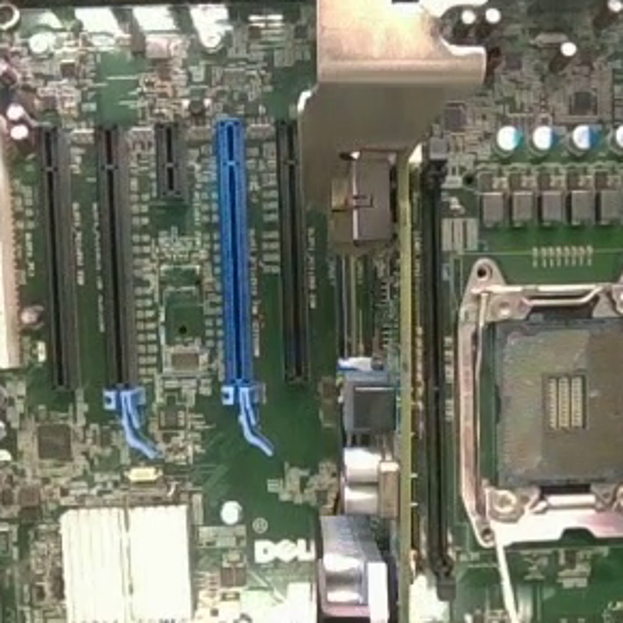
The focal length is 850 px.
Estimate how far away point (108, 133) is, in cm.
28.8
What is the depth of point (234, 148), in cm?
29.2
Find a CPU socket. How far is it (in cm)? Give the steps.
Pixel: (564, 365)
Edges: (561, 285), (569, 529)
Size in the image = √((569 - 561)² + (529 - 285)²) = 244 px
Real size ≈ 8.7 cm
Distance from the camera = focal length · real size / size in the image = 850 · 8.7 / 244 = 30.3 cm
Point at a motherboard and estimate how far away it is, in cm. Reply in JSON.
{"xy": [155, 322], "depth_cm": 30.0}
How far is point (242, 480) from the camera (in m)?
0.30
